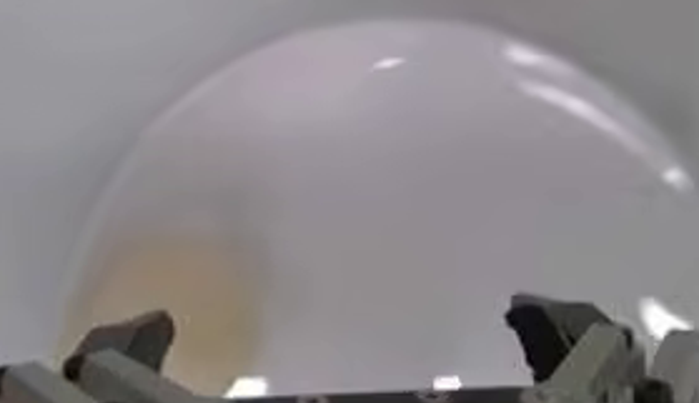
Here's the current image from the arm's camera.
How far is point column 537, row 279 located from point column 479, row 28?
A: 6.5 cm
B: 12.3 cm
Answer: B: 12.3 cm
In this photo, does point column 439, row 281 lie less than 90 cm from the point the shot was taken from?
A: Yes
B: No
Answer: A: Yes
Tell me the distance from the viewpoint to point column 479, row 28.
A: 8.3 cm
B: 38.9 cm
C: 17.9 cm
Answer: B: 38.9 cm
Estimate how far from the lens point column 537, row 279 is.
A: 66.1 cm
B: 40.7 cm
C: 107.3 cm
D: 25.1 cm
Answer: B: 40.7 cm
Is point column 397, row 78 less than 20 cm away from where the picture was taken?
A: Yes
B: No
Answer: B: No
